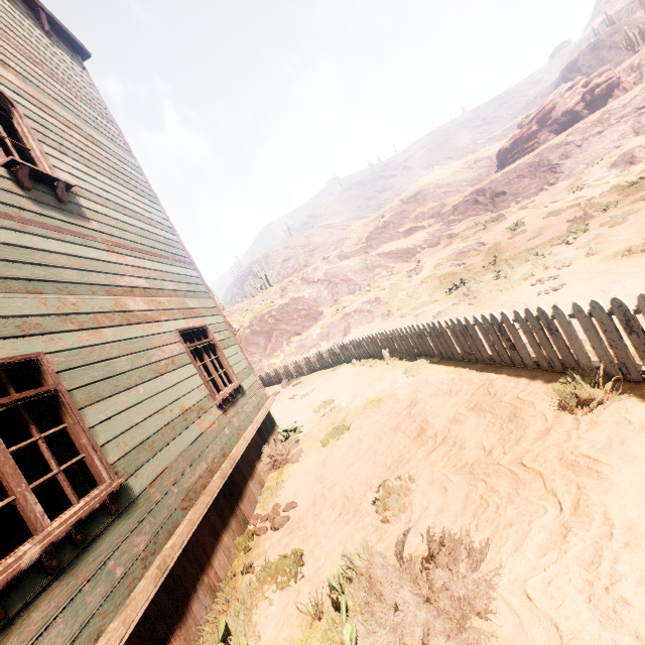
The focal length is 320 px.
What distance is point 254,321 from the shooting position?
1186 inches

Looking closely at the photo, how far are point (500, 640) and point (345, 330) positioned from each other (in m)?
20.7

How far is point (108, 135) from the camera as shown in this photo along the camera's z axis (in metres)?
7.40

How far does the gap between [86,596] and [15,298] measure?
108 inches

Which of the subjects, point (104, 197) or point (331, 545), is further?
point (104, 197)

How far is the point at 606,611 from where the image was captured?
1.90 meters

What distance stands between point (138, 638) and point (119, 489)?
1.23 metres

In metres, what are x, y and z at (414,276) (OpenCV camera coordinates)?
(6.52, -3.24, 22.80)

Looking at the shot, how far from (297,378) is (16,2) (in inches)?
557

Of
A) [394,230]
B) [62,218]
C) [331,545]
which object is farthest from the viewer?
[394,230]

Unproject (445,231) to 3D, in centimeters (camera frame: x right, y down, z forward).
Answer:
(1381, -1020, 3606)

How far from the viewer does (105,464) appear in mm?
3154

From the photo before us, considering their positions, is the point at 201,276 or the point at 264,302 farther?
the point at 264,302

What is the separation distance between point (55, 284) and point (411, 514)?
15.8 feet

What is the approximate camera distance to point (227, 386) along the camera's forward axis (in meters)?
6.82

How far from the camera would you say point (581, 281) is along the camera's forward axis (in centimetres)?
779

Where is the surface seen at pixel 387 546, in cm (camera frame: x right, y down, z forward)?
(65, 224, 322)

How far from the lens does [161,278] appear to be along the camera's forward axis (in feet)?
20.6

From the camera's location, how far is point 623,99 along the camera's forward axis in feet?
100

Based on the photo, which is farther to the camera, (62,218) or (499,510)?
(62,218)

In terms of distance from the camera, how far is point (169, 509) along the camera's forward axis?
3.65 metres

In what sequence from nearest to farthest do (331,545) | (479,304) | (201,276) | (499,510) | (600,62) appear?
(499,510), (331,545), (201,276), (479,304), (600,62)

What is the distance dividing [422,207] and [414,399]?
4629 cm
